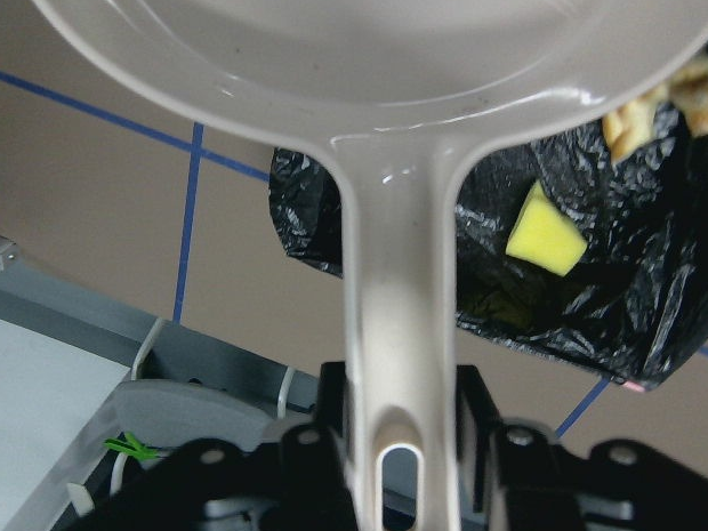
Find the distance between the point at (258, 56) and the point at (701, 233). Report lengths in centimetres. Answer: 30.7 centimetres
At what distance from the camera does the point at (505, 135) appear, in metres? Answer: 0.150 metres
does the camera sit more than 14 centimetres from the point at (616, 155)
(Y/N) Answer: Y
